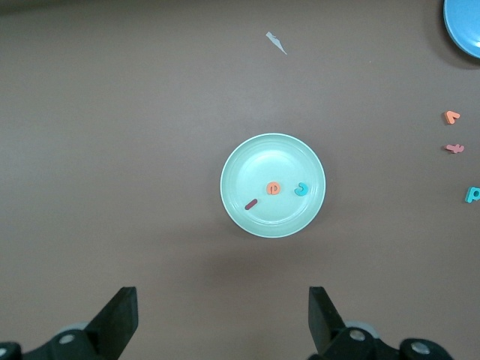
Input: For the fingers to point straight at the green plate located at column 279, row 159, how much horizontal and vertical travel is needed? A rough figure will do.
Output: right: 8 cm / up: 7 cm
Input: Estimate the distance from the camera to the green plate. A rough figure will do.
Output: around 56 cm
